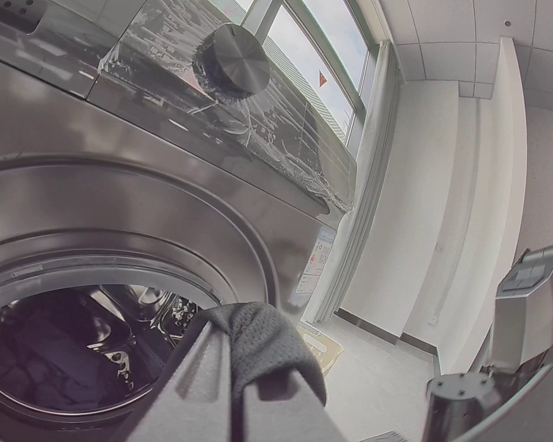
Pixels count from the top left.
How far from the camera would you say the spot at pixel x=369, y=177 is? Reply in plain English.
I'd estimate 6.5 feet.
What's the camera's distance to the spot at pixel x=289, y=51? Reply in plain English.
4.0 feet from the camera.
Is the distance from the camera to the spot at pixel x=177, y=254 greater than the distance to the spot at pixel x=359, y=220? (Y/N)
N
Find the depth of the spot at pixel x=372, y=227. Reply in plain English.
7.7 feet, roughly.
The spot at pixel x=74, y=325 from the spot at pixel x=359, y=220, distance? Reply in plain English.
Roughly 6.8 feet in a straight line.
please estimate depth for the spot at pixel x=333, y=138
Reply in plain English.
It's about 1.0 feet away.
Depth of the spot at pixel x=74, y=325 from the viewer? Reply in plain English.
I'd estimate 1.1 feet.
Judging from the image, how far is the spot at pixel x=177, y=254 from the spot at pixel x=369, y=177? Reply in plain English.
My estimate is 6.7 feet.
